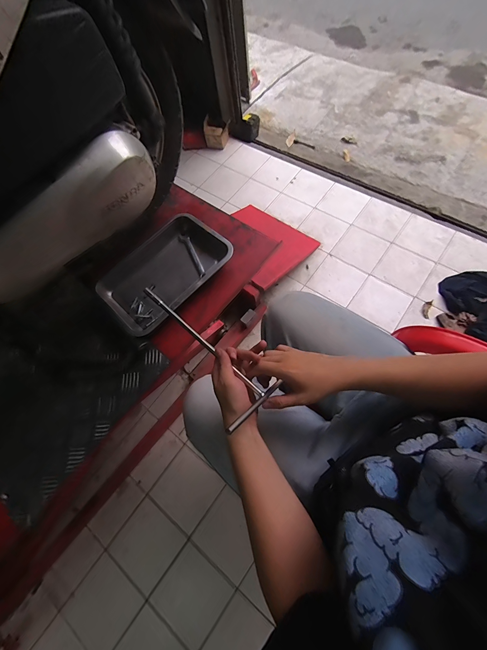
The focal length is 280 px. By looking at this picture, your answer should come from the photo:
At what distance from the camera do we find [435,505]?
0.881 ft

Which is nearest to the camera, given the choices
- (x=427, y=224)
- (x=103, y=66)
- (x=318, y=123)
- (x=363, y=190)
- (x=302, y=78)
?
(x=103, y=66)

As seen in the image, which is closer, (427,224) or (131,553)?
(131,553)

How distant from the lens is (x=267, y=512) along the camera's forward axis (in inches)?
15.12

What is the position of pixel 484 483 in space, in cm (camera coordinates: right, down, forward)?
(19.8, 13.0, 23.0)

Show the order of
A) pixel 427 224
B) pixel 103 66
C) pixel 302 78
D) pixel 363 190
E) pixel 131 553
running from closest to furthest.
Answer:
1. pixel 103 66
2. pixel 131 553
3. pixel 427 224
4. pixel 363 190
5. pixel 302 78

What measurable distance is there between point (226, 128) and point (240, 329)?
1.274 m

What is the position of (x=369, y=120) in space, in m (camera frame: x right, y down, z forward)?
(0.782, -1.271, 1.742)

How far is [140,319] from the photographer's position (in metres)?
0.660

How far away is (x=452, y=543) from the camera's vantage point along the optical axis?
0.772 feet

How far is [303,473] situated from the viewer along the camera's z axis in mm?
467

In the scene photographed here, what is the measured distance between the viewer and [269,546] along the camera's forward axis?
36.5 cm

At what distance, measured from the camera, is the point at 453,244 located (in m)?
1.244

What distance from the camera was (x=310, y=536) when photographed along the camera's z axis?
1.233 ft

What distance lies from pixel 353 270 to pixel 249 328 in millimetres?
547

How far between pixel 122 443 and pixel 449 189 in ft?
6.413

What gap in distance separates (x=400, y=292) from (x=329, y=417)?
33.09 inches

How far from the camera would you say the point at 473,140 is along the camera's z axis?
5.347ft

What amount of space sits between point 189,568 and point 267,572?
750mm

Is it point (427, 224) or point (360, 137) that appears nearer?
point (427, 224)

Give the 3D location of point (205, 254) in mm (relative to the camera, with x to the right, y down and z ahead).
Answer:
(-99, -181, 722)

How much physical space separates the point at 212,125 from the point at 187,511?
189.5 centimetres
